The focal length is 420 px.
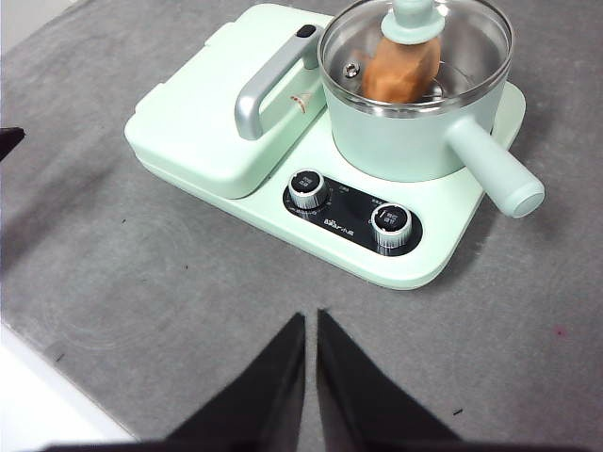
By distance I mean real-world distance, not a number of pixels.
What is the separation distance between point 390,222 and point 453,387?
141 millimetres

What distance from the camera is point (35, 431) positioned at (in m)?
0.376

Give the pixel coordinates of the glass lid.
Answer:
(456, 41)

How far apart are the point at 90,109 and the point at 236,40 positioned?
0.265 metres

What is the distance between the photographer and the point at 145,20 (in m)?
0.734

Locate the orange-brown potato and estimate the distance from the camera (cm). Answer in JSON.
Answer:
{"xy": [401, 72], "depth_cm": 36.0}

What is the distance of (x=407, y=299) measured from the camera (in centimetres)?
38.6

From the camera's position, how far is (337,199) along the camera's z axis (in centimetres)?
39.1

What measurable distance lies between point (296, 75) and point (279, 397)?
39.5cm

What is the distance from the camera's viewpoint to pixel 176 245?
46.2 centimetres

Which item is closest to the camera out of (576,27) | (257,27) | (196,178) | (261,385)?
(261,385)

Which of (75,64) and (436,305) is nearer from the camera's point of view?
(436,305)

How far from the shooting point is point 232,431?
0.069 m

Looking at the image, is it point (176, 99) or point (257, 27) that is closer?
point (176, 99)

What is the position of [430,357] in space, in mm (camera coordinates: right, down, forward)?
(101, 111, 356)

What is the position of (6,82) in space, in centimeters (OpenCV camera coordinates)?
(-49.8, -23.4, 69.8)

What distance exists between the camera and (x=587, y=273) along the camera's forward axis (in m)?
0.372

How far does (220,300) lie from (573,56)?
507 millimetres

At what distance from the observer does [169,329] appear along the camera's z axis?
0.409 metres
